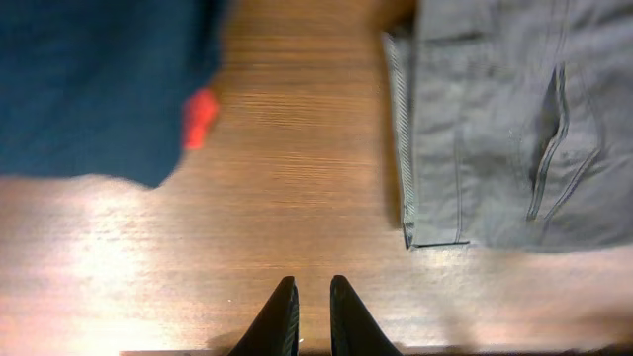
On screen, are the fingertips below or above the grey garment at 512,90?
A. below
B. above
A. below
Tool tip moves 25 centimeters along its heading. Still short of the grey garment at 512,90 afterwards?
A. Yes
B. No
B. No
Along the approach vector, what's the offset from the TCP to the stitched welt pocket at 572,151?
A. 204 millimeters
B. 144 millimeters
B. 144 millimeters
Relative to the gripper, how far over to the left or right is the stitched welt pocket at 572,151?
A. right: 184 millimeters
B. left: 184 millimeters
A. right: 184 millimeters
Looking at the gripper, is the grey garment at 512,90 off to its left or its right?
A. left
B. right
B. right
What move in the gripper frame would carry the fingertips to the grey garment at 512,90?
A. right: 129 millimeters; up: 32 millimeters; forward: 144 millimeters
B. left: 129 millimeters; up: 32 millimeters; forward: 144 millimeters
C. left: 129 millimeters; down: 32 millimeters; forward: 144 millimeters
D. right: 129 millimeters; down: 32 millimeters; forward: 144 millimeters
A. right: 129 millimeters; up: 32 millimeters; forward: 144 millimeters
